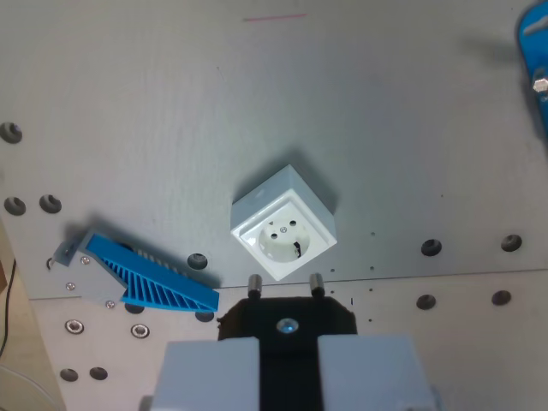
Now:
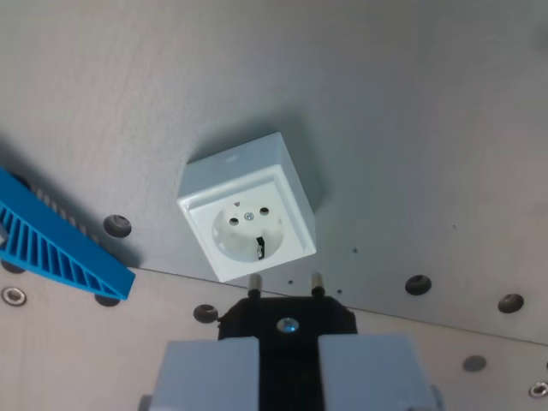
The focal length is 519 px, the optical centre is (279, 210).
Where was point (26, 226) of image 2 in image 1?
[137, 276]
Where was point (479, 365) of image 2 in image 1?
[506, 298]
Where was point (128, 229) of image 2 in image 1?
[205, 261]
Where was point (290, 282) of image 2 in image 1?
[332, 270]
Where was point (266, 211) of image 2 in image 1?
[294, 222]
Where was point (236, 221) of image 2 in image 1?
[276, 235]
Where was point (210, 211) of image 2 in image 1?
[254, 234]
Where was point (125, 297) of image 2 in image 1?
[216, 309]
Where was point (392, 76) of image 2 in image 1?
[356, 104]
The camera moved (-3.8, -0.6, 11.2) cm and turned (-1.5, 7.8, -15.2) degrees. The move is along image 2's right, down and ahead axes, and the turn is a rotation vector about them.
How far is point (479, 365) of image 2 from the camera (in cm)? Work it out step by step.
Match in image 1: (506, 298)
Lens distortion: small
With the camera's turn undone = (506, 298) rotated by (1.5, -7.8, 15.2) degrees = (399, 325)
Shift in x = 399 - 479 = -80 px
Pixels from centre = 399 - 279 = 120 px
Depth = (focal length * move right - pixels from centre * move ahead) / shift = (519 * (-3.8) - 120 * 11.2) / (-80) = (-1972.2 - 1344) / (-80) = -3316.2 / (-80) = 41.5 cm
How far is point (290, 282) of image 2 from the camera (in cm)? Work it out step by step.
Match in image 1: (332, 270)
Lens distortion: small
With the camera's turn undone = (332, 270) rotated by (1.5, -7.8, 15.2) degrees = (246, 259)
Shift in x = 246 - 290 = -44 px
Pixels from centre = 246 - 279 = -33 px
Depth = (focal length * move right - pixels from centre * move ahead) / shift = (519 * (-3.8) - (-33) * 11.2) / (-44) = (-1972.2 - (-369.6)) / (-44) = -1602.6 / (-44) = 36.4 cm
